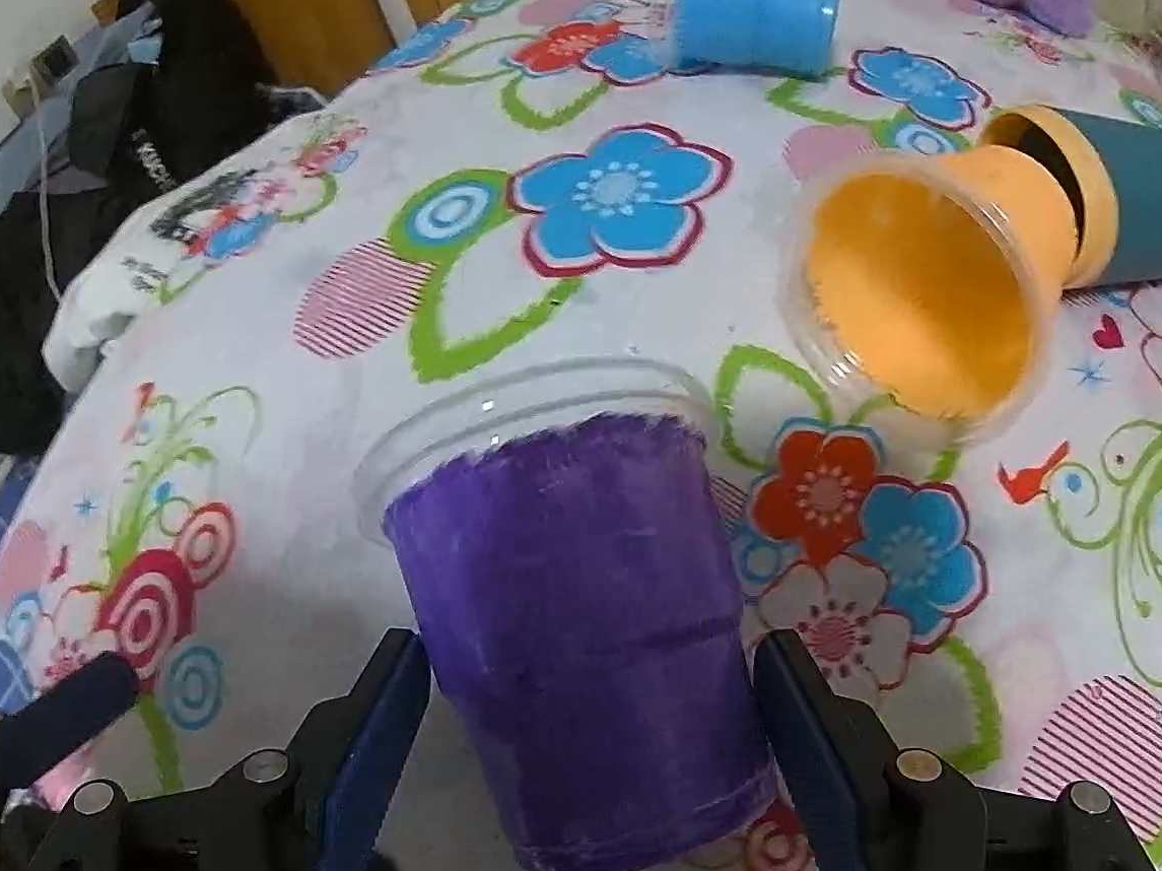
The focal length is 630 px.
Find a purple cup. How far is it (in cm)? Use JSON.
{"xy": [585, 641], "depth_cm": 9.1}
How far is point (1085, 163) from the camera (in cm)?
12.6
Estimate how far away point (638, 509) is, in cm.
9.8
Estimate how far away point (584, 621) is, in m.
0.092
